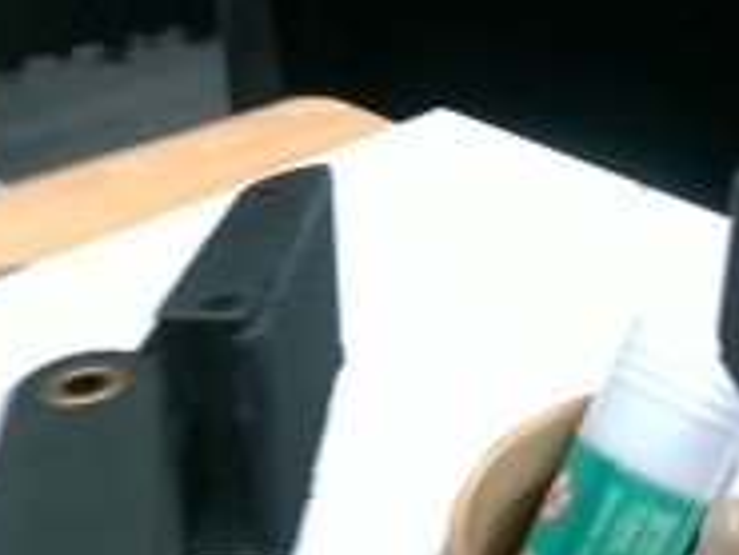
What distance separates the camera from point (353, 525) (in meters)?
0.230

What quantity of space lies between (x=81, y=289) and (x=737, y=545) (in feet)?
0.875

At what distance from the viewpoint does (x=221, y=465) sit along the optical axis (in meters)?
0.082

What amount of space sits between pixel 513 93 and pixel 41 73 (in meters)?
1.653

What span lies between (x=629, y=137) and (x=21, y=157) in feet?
4.605

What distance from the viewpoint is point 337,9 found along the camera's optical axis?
130.3 cm

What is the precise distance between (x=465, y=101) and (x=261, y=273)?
1.062 meters

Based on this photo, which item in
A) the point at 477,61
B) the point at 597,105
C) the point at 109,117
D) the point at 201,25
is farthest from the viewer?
the point at 201,25

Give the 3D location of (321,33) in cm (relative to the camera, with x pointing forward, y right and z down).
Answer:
(131.7, -6.8, -36.7)

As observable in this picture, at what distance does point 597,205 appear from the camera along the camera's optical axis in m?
0.398

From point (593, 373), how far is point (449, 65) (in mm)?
887

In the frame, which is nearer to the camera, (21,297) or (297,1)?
(21,297)

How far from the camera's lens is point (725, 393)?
5.27 inches

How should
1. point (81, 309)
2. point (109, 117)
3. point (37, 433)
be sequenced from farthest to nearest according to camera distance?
point (109, 117) > point (81, 309) > point (37, 433)

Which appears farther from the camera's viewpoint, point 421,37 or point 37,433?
point 421,37

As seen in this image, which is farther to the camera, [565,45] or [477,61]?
[477,61]

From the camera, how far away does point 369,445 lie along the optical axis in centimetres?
25.6

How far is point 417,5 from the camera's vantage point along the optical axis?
1151mm

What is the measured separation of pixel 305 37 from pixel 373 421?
116.7 centimetres

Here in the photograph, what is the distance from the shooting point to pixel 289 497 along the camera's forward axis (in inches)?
3.44

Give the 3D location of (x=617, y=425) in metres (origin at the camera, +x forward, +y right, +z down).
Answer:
(0.140, 0.041, 0.024)

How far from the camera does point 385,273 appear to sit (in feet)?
1.108

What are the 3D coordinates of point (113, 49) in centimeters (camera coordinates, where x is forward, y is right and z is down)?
(243.4, -68.4, -61.9)
